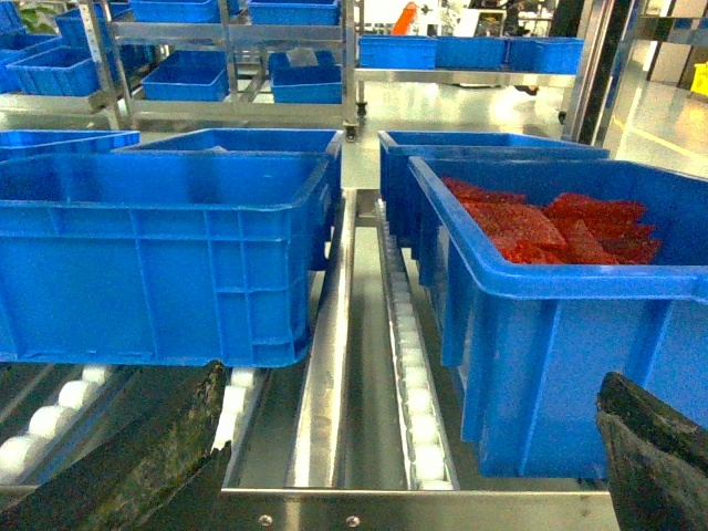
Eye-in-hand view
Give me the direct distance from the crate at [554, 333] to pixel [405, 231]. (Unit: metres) 0.504 m
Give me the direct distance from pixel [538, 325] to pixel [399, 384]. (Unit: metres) 0.201 m
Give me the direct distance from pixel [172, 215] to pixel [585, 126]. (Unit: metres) 0.884 m
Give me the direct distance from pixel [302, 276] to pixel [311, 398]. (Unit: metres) 0.115 m
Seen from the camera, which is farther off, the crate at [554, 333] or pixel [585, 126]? pixel [585, 126]
